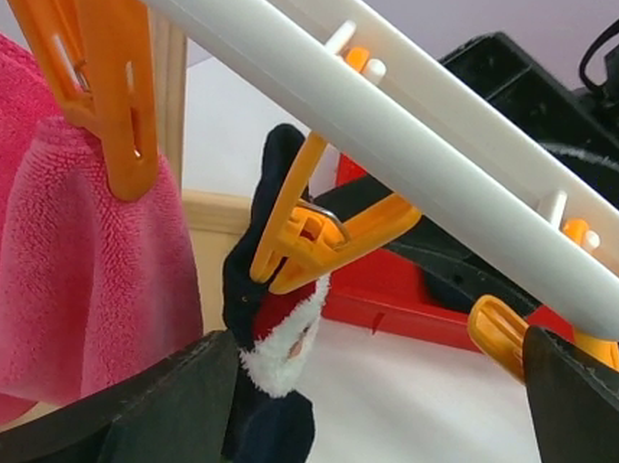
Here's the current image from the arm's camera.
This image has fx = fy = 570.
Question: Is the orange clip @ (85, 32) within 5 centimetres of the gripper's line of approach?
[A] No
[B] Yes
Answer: [A]

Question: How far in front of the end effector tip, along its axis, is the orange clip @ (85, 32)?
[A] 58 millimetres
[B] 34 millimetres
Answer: [B]

